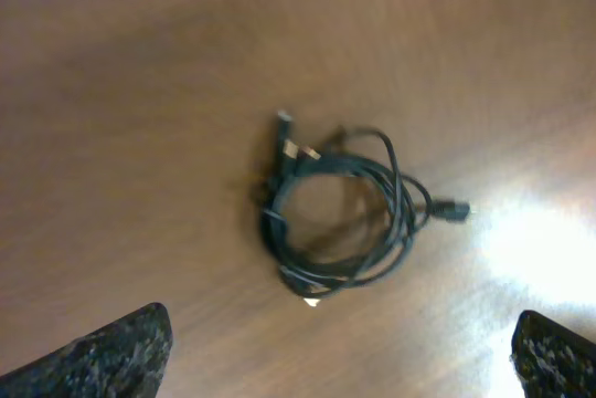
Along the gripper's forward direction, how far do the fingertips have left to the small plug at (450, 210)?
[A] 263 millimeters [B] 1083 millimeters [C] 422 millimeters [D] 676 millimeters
A
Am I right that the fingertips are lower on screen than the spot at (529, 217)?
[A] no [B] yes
B
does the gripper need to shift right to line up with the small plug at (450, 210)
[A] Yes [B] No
A
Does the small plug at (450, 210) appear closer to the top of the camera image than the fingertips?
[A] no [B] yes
B
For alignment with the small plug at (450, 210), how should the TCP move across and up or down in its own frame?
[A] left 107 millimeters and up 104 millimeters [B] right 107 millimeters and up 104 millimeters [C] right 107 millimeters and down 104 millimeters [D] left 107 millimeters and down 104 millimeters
C
